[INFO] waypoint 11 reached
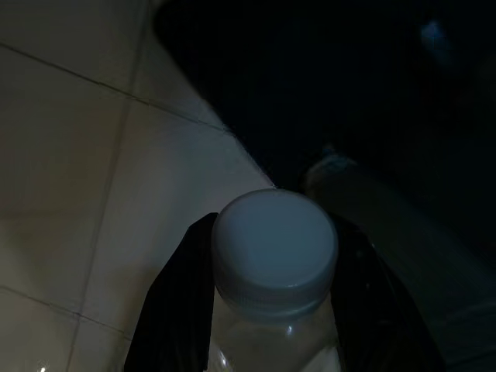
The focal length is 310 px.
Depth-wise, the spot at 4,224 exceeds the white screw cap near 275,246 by 76 cm.
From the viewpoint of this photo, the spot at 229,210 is 9 cm away.
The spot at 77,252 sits 85 cm from the camera.
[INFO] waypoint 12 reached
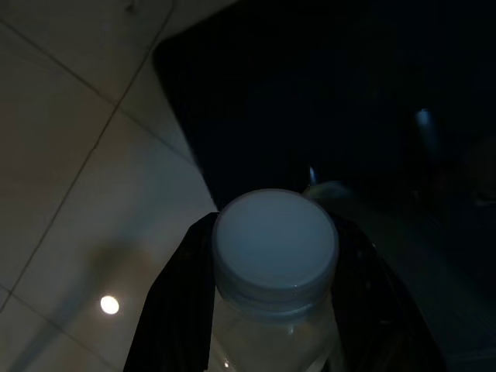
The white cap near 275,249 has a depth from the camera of 8 cm.
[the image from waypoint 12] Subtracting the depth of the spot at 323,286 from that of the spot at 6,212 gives 74 cm.
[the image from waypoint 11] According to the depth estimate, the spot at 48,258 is 85 cm from the camera.
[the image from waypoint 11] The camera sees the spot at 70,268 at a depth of 86 cm.
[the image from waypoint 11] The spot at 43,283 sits 87 cm from the camera.
